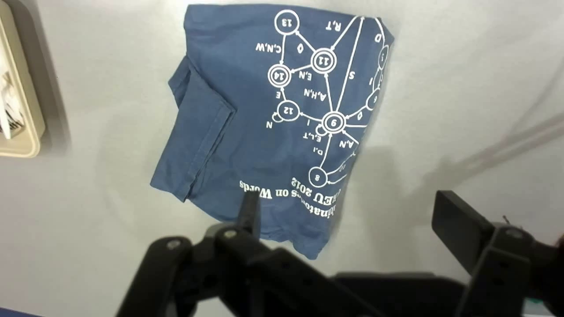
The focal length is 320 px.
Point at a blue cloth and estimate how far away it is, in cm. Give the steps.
Location: (275, 82)
Opposite edges: (174, 95), (359, 142)
Apparent size = sqrt((359 - 174)^2 + (142 - 95)^2) = 191 px
True size ≈ 24.7 cm
Depth = focal length * true size / apparent size = 320 * 24.7 / 191 = 41.4 cm
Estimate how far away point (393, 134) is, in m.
0.43
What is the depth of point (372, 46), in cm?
36.2
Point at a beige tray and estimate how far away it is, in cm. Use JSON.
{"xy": [22, 146], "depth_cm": 46.5}
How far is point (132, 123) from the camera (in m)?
0.47
